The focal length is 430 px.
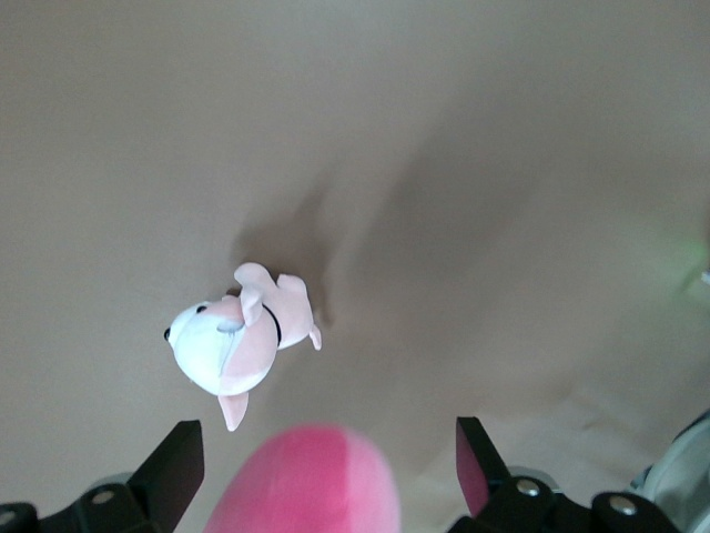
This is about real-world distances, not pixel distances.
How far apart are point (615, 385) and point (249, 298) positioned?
59.6 centimetres

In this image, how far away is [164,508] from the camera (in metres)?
0.120

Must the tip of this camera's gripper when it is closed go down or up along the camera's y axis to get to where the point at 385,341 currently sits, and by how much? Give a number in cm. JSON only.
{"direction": "down", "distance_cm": 4.7}

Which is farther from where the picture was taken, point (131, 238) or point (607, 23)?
point (131, 238)

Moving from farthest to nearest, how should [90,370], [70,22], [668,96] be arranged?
1. [90,370]
2. [668,96]
3. [70,22]

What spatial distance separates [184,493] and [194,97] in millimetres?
453

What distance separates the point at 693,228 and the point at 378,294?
1.407ft

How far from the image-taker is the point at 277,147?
1.654 ft

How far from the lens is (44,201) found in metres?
0.522

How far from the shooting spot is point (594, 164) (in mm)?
526

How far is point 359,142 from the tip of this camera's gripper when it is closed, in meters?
0.400

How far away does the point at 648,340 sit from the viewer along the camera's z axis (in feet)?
2.104

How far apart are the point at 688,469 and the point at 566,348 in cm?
85.8

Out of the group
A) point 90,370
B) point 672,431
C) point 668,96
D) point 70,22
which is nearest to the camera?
point 70,22

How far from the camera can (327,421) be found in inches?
27.05

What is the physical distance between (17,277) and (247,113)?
1.258 feet

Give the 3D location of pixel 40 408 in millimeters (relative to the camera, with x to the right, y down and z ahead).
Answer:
(-490, 216, 657)

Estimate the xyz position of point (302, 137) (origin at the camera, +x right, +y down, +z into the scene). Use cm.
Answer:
(-6.5, -15.3, 50.1)

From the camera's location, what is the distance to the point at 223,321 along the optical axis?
1.416ft

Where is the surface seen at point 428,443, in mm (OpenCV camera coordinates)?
(119, 293, 716)

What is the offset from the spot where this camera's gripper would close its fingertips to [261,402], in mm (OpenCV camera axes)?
(-139, 149, 503)

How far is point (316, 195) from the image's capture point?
53.1cm

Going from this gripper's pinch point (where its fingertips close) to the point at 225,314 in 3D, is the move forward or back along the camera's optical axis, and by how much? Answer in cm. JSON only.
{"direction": "forward", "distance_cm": 27.4}

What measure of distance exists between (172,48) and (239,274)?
0.867ft

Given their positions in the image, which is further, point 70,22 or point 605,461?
point 605,461

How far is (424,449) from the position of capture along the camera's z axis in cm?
72.1

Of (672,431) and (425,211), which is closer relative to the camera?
(425,211)
